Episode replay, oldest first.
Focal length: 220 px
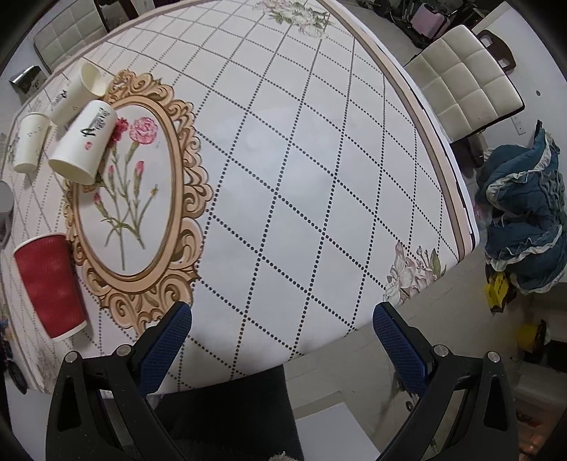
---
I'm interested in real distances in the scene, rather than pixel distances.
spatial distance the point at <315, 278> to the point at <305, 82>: 9.8 inches
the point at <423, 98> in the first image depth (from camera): 10.5 inches
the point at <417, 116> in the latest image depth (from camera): 10.2 inches
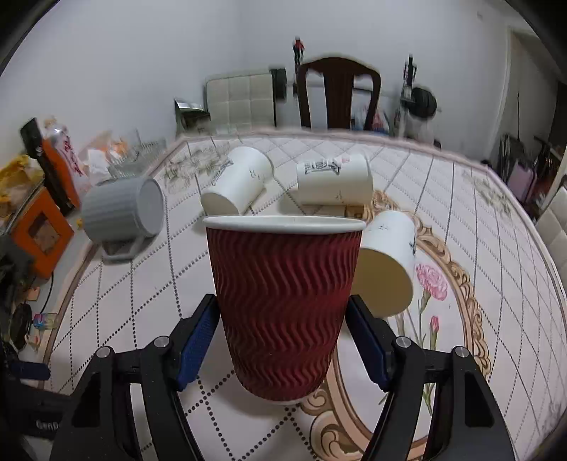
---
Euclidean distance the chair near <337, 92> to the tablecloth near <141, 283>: 43.2 inches
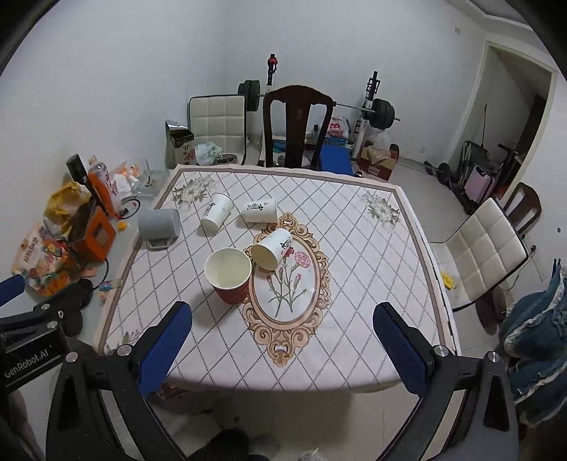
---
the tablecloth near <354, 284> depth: 20.2 inches
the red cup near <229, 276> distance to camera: 15.7 inches
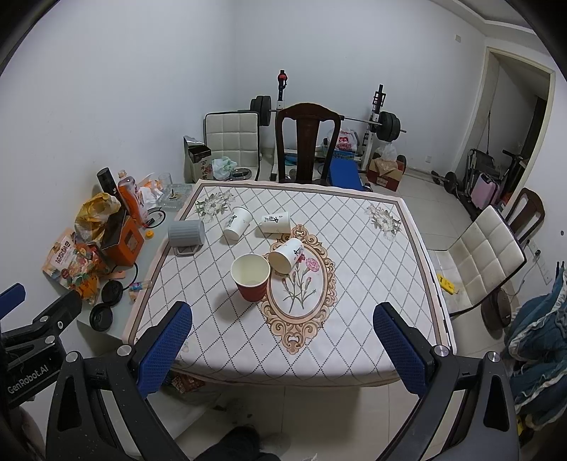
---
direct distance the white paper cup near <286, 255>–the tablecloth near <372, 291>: 10.6 inches
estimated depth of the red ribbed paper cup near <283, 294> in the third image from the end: 3.2 inches
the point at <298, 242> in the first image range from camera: 8.7 inches
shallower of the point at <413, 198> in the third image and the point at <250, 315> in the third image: the point at <250, 315> in the third image
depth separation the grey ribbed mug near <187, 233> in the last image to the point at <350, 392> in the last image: 12.9 inches
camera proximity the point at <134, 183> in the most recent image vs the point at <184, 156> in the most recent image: the point at <134, 183> in the most recent image
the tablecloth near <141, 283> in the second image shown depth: 8.3 inches
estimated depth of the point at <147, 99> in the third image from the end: 23.6 inches
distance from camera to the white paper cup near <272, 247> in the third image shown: 18.8 inches
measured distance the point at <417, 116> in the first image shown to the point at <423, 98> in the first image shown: 2.5 inches
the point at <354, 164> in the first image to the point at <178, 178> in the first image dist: 7.8 inches
